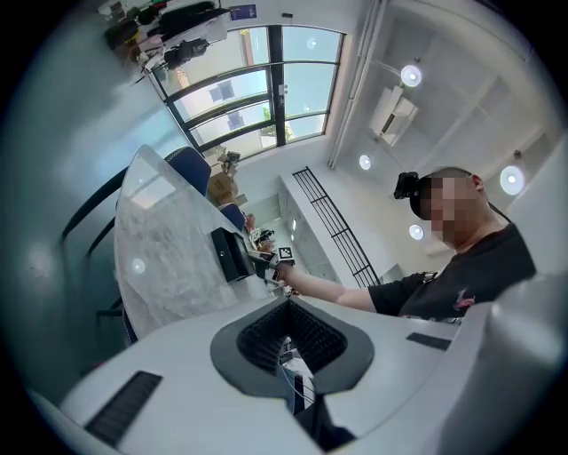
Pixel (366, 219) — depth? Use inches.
Approx. 171.9 in

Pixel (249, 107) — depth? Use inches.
Approx. 105.7 in

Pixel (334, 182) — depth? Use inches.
Approx. 192.4 in

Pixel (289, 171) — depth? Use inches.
Approx. 193.6 in

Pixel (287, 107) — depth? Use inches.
Approx. 118.4 in

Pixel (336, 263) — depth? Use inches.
Approx. 158.4 in

